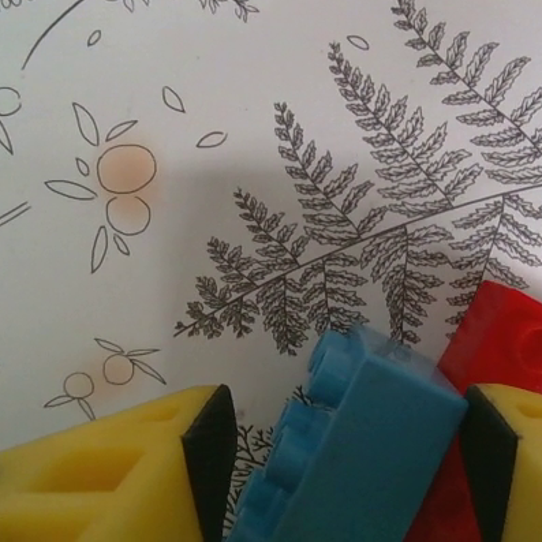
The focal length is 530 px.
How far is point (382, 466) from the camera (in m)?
0.088
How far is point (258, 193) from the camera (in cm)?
11.7
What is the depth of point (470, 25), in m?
0.120
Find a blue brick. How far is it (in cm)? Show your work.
Location: (346, 477)
Edges: (278, 424), (424, 496)
Span in the image = sqrt((424 - 278)^2 + (496 - 424)^2) = 163 px
Actual span ≈ 2.8 cm
Distance from the camera = focal length * actual span / span in the image = 530 * 2.8 / 163 = 9.1 cm
